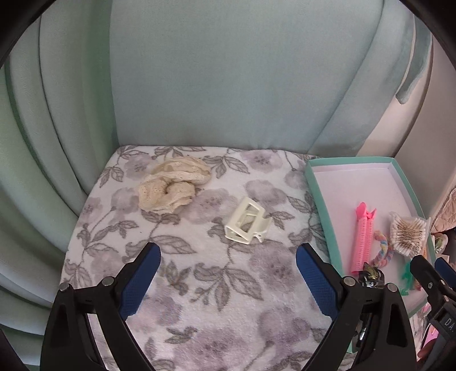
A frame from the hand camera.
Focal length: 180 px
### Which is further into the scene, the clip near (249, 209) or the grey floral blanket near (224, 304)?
clip

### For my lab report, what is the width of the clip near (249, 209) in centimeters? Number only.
4.6

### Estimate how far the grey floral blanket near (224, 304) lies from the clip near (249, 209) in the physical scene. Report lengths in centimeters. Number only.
11.8

